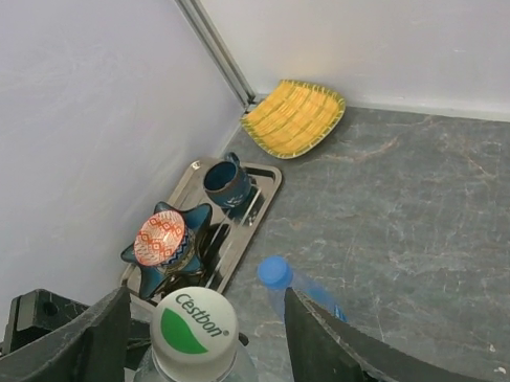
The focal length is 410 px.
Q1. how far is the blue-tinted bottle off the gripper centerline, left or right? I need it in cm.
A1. right 7 cm

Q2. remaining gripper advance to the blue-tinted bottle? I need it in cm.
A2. 16 cm

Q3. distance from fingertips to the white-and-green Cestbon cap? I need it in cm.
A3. 1 cm

